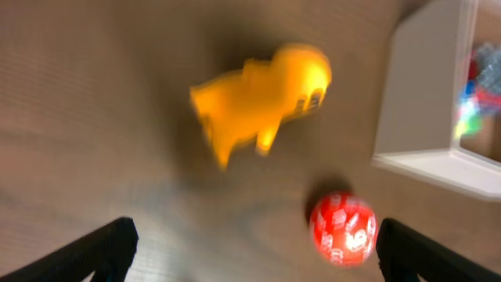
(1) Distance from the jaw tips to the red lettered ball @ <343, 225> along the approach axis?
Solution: 9.9 cm forward.
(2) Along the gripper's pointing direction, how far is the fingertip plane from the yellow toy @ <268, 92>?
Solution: 14.6 cm from the fingertips.
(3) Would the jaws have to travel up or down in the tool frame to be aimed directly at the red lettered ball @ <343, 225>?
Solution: The gripper should go down.
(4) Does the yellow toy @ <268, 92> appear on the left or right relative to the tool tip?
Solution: Right, no doubt.
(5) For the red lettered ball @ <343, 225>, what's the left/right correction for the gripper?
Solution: My estimate is 8.2 cm to the right.
